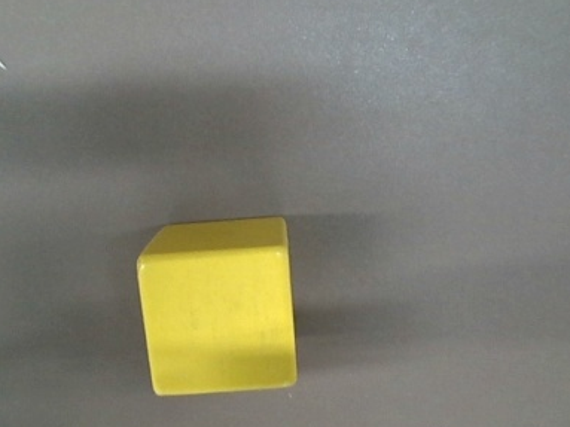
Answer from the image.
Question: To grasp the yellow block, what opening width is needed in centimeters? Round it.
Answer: 5

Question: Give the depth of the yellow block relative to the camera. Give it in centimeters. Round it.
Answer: 19

